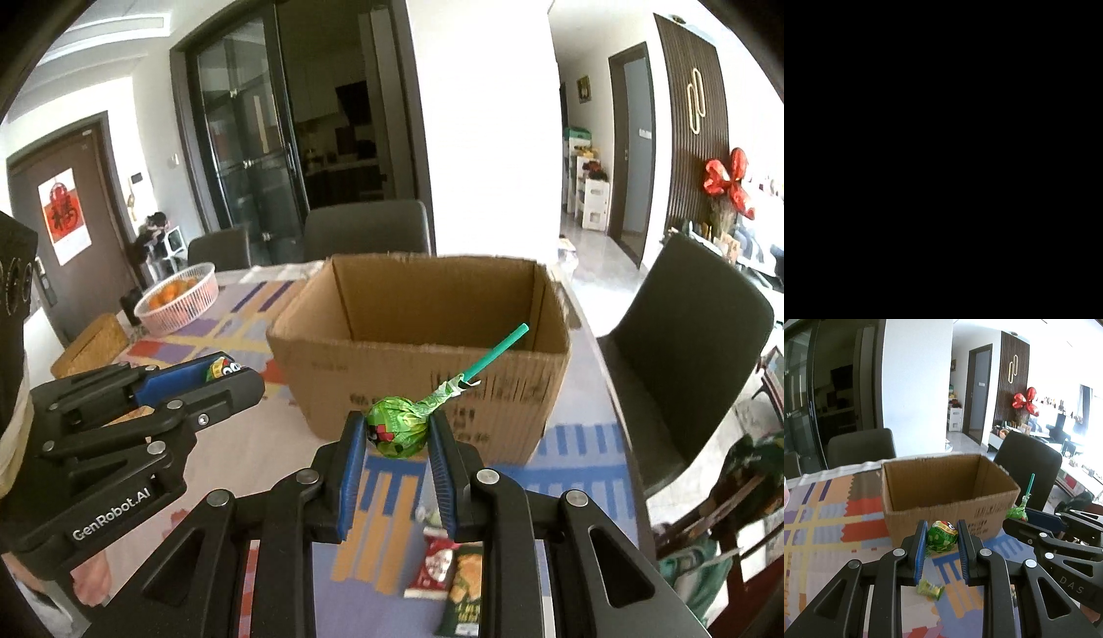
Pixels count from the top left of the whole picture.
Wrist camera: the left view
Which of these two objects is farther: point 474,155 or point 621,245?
point 621,245

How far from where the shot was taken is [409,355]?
0.648 ft

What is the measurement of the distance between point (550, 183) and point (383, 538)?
4.591 feet

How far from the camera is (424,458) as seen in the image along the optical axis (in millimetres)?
290

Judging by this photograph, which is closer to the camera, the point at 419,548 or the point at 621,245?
the point at 419,548

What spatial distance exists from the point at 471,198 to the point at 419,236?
66.7 cm

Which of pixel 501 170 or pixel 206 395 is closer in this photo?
pixel 206 395

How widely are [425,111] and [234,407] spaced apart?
1.362 meters

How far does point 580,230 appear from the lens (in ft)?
9.216

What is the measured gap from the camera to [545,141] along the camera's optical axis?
3.190 feet

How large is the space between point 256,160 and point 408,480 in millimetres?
1901

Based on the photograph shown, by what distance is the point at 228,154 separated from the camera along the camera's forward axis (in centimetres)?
144.9

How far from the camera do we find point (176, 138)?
49.95 inches

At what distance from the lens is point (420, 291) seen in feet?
1.086

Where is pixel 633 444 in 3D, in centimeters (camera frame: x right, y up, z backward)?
(49.9, -22.3, -46.3)

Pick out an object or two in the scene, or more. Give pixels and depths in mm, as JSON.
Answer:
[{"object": "green lollipop", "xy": [398, 428], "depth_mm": 106}]

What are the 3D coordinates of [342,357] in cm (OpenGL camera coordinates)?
(-4.0, -1.4, -21.7)

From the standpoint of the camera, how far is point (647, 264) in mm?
1851
